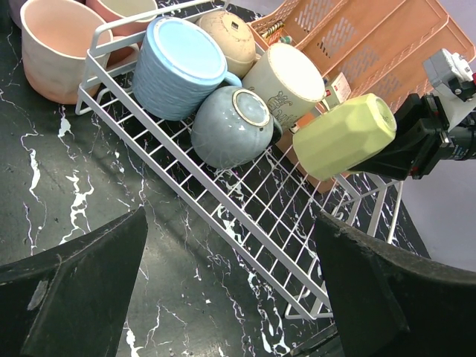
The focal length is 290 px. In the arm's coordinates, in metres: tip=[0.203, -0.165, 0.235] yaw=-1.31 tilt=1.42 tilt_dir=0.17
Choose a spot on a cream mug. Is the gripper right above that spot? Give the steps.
Cream mug: pixel (58, 27)
Spot straight below the gripper: (121, 285)
Error right in the image ≈ -0.139 m
Error up in the image ≈ 0.264 m
Image right, in the arm's axes = (cos(yaw), sin(yaw)) = (cos(-1.31), sin(-1.31)) = (0.258, -0.966)
Image up, in the arm's axes = (-sin(yaw), cos(yaw)) = (0.966, 0.258)
Move = error right × image right + error up × image up = -0.139 × (0.258, -0.966) + 0.264 × (0.966, 0.258) = (0.219, 0.202) m
Goal = tip + move = (0.203, -0.165) + (0.219, 0.202) = (0.422, 0.037) m
Length of the move = √(0.219² + 0.202²) = 0.298 m
Lined up (within 0.02 m)? 0.298 ≥ 0.02, so no
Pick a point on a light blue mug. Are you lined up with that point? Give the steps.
Light blue mug: pixel (181, 67)
Spot straight below the gripper: (121, 285)
Error right in the image ≈ -0.008 m, after correcting for the viewing angle (in raw pixels, the point is right of the landing spot)
Error up in the image ≈ 0.205 m
Image right, in the arm's axes = (cos(yaw), sin(yaw)) = (cos(-1.31), sin(-1.31)) = (0.258, -0.966)
Image up, in the arm's axes = (-sin(yaw), cos(yaw)) = (0.966, 0.258)
Move = error right × image right + error up × image up = -0.008 × (0.258, -0.966) + 0.205 × (0.966, 0.258) = (0.196, 0.061) m
Goal = tip + move = (0.203, -0.165) + (0.196, 0.061) = (0.399, -0.104) m
Length of the move = √(0.196² + 0.061²) = 0.205 m
Lined up (within 0.02 m)? 0.205 ≥ 0.02, so no
